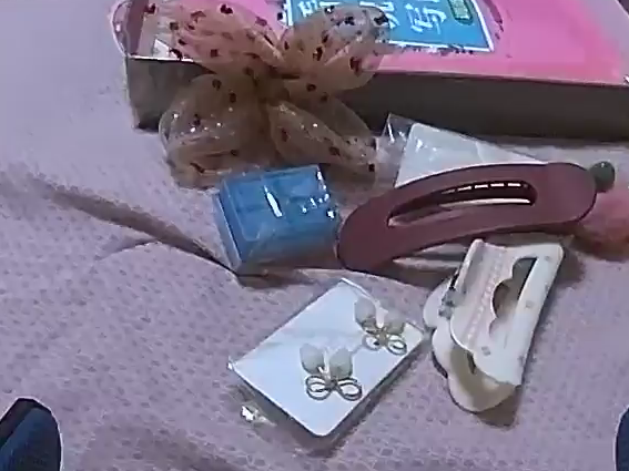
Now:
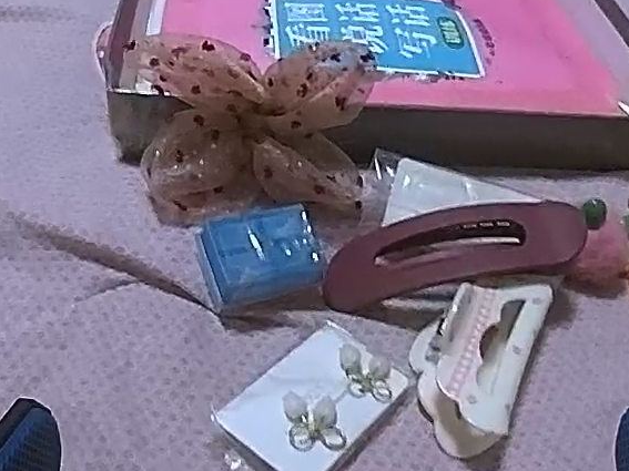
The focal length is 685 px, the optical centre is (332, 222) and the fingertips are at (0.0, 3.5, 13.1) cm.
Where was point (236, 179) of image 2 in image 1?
[252, 142]
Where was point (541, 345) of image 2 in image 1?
[553, 303]
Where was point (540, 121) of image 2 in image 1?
[549, 89]
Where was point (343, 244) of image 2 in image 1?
[357, 206]
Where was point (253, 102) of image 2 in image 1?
[270, 65]
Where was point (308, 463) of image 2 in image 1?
[325, 412]
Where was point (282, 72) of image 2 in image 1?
[298, 36]
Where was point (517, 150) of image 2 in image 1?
[526, 117]
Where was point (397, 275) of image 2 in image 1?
[410, 234]
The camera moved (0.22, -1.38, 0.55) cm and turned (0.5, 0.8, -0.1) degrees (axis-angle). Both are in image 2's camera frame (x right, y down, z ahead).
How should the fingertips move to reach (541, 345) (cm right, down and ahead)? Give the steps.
Same point in image 1: (553, 303)
Lens distortion: small
Corrected for the turn = (553, 303) rotated by (-0.5, -0.8, 0.1) degrees = (543, 309)
Parallax in y = 309 - 345 = -36 px
Pixels from centre = 309 - 222 = 87 px
Depth = (focal length * move down - pixels from centre * move ahead) / parallax = (685 * (-1.38) - 87 * 0.55) / (-36) = (-945.3 - 47.85) / (-36) = -993.15 / (-36) = 27.6 cm
Right of the camera: about 8.8 cm
Down from the camera: about 5.2 cm
Offset = (right, down, depth) - fingertips = (8.8, 5.2, 27.6) - (0.0, 3.5, 13.1) = (8.8, 1.7, 14.5) cm
Would the fingertips close on that exact spot? no
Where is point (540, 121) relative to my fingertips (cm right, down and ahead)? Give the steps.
Same point in image 1: (549, 89)
Lens distortion: too large to triangulate
Depth by eye: about 31.5 cm
Right of the camera: about 10.0 cm
Down from the camera: about -4.9 cm
Offset = (right, down, depth) - fingertips = (10.0, -4.9, 31.5) - (0.0, 3.5, 13.1) = (10.0, -8.4, 18.4) cm
Would the fingertips close on that exact spot? no
